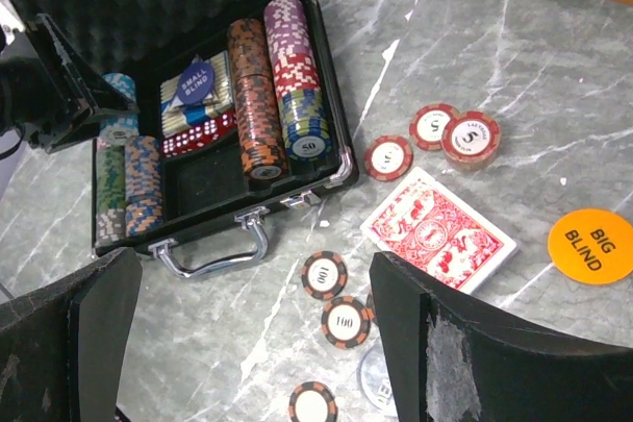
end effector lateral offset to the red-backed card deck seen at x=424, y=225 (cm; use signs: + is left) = -11.6
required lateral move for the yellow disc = right
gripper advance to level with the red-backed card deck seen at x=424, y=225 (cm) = 11.9
